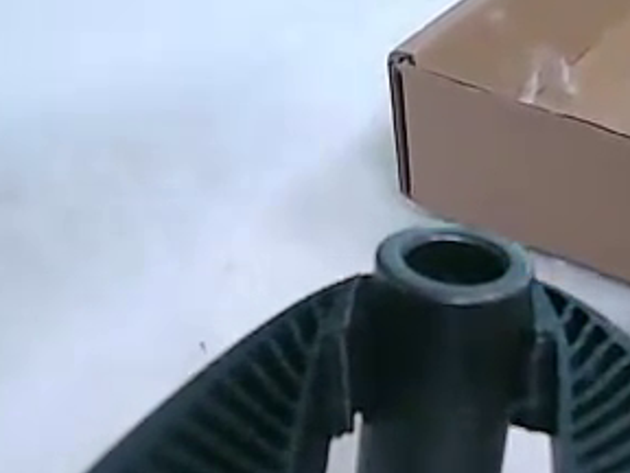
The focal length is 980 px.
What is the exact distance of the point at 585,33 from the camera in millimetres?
294

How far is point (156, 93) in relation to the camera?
1.061 feet

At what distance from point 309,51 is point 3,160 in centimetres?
10.0

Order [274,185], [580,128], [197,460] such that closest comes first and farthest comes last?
[197,460]
[580,128]
[274,185]

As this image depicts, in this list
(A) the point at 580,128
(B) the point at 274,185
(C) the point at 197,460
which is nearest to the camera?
(C) the point at 197,460

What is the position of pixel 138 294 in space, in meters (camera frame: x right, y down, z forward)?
(-0.041, 0.013, 0.247)

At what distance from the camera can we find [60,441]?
0.706 feet

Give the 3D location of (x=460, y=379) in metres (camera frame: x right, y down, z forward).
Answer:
(0.018, 0.018, 0.125)

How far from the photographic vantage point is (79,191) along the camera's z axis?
0.935 feet

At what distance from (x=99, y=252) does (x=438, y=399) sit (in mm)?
153

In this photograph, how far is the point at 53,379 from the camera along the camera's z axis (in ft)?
0.751

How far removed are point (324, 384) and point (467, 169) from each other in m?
0.126

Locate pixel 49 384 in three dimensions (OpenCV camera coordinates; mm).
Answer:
(-56, 31, 228)

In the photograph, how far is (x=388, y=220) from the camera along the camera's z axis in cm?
25.5

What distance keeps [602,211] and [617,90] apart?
7.8 centimetres

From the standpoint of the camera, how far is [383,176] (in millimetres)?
271

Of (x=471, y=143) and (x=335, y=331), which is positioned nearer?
(x=335, y=331)

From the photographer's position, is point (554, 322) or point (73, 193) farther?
point (73, 193)

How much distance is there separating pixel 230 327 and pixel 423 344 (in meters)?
0.114

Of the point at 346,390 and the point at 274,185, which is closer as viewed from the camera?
the point at 346,390

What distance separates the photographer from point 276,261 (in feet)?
0.818

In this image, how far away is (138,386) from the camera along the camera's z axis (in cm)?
22.3

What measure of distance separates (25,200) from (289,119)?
0.249 ft
